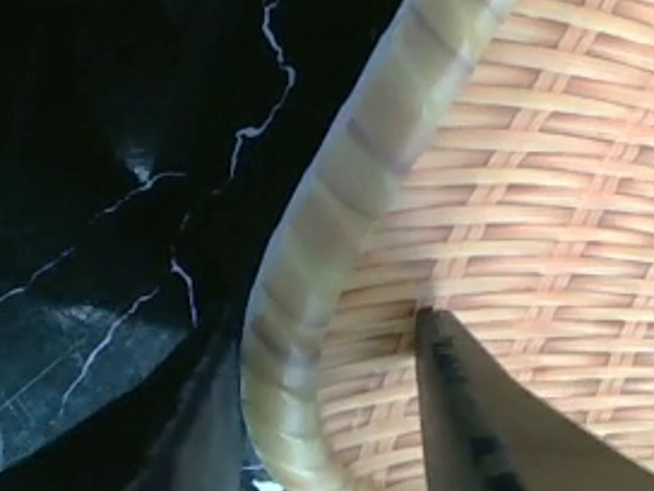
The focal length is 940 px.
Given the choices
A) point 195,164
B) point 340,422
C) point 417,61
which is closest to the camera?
point 417,61

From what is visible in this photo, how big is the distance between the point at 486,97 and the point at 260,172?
0.034 metres

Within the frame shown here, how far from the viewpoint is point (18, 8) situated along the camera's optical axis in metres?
0.105

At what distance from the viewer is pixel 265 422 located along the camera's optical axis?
136 millimetres

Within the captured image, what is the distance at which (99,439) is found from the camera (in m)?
0.092

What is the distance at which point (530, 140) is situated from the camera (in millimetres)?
136

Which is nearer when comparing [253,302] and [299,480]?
[253,302]

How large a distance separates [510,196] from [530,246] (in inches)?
0.52

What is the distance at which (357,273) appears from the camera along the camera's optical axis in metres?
0.134

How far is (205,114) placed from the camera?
0.126 meters

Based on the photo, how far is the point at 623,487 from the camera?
0.255ft

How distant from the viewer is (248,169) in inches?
5.32

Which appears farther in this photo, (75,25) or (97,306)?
(97,306)

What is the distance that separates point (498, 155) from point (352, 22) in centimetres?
2.9

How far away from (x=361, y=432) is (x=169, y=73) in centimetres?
7.0

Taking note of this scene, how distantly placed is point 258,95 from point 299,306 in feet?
0.097

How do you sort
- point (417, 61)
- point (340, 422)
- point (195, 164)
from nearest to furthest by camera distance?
point (417, 61) < point (195, 164) < point (340, 422)

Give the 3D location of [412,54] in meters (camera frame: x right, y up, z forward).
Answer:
(0.010, 0.022, 0.108)

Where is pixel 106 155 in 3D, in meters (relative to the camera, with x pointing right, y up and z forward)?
(-0.029, 0.012, 0.123)

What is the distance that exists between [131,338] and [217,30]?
5.2 cm

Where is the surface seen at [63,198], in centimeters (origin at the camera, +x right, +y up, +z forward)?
(-3.5, 0.6, 12.4)

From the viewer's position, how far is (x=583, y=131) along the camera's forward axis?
0.141 m

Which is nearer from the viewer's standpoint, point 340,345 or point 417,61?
point 417,61
